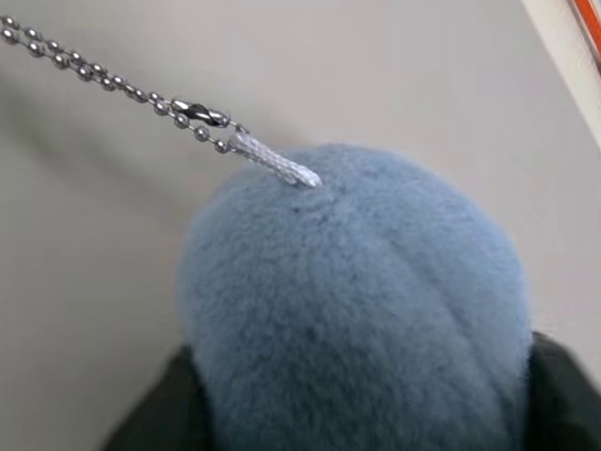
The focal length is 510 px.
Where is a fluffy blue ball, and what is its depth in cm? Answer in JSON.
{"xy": [353, 308], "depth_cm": 6.6}
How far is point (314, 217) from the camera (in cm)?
7.2
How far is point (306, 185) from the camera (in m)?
0.076
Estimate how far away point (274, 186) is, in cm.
7.8
